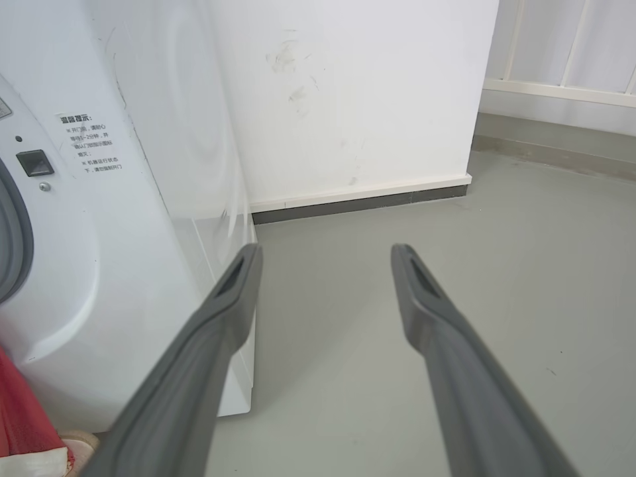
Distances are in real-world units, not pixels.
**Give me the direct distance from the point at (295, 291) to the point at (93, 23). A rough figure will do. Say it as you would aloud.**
sixty-five centimetres

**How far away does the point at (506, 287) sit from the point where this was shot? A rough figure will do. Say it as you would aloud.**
seventy-four centimetres

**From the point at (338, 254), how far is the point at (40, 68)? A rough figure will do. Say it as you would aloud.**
seventy-three centimetres

